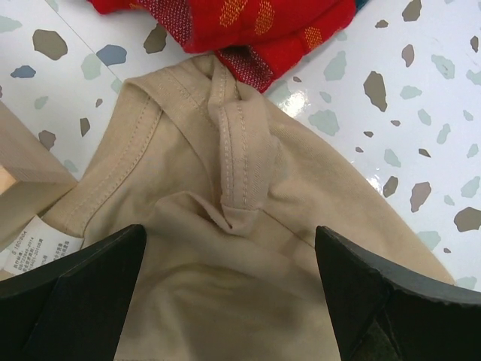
Prompt: How far forward must the end effector still travel before its fingertips draw level with the tan cloth at (229, 184), in cm?
Response: About 1.9 cm.

Prompt: Which way must you shift to be aligned with the white care label at (40, 244): left or right?
Response: Left.

Prompt: Would the gripper still be short of the red patterned cloth at (259, 37) after advancing 2 cm in the direction it points? Reply YES or NO.
Response: YES.

Prompt: Sideways adjustment for the red patterned cloth at (259, 37), in cm?
Response: Right 1.5 cm.

